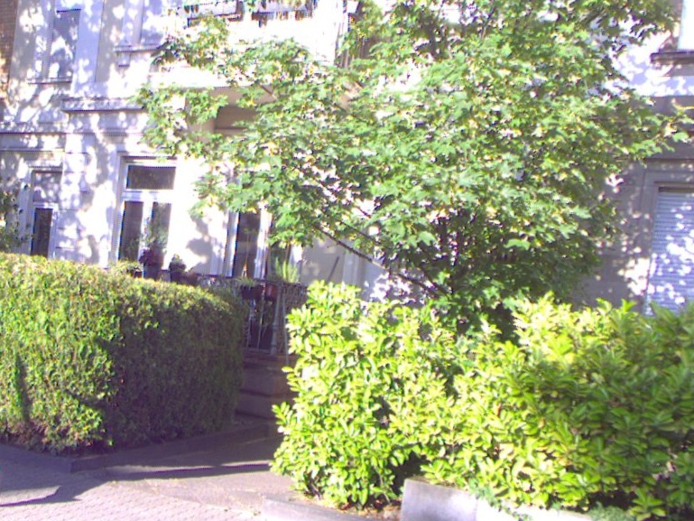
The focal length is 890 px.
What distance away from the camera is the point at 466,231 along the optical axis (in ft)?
27.9

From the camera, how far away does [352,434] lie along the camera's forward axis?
21.5ft

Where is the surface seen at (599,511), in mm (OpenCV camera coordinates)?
(1567, 1553, 6093)

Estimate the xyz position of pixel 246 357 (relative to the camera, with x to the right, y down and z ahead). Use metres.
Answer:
(-1.25, 1.16, 11.13)

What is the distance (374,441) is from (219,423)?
12.4 feet

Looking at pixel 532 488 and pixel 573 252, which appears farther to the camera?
pixel 573 252

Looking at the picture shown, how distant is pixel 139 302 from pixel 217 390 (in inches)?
84.7

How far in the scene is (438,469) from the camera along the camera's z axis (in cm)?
648

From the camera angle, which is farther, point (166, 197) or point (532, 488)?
point (166, 197)

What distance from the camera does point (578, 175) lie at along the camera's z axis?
7.57 meters

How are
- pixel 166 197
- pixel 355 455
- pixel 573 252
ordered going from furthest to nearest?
pixel 166 197, pixel 573 252, pixel 355 455

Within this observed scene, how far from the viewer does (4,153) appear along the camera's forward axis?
17.1 meters

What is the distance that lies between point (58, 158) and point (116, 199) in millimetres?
2978

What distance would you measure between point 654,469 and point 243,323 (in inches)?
212

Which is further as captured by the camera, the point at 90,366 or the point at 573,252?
the point at 573,252

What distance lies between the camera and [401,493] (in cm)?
694

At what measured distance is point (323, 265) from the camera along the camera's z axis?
1314 cm

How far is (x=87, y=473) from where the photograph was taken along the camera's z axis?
727 cm

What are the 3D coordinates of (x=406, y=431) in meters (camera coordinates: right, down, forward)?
(0.40, 1.17, 6.52)

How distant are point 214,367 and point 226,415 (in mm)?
962

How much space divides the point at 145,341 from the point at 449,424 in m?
3.00

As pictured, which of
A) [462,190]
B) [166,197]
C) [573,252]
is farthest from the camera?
[166,197]

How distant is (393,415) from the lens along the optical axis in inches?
277
